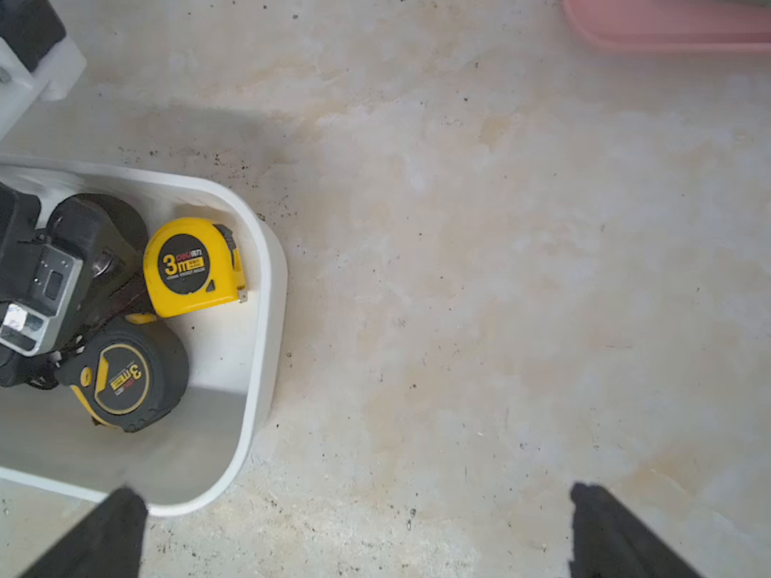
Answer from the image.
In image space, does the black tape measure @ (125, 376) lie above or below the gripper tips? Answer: above
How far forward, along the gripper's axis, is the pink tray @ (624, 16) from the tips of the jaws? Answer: 23.3 centimeters
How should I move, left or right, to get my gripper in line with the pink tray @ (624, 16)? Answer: right
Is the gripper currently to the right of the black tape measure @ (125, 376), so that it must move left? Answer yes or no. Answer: yes
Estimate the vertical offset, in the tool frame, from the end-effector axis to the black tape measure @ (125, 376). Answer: 10.9 centimeters down
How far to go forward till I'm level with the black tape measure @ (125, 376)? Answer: 14.7 centimeters
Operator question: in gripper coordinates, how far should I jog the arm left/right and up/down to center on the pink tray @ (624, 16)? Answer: 14.8 centimeters right / 6.4 centimeters up
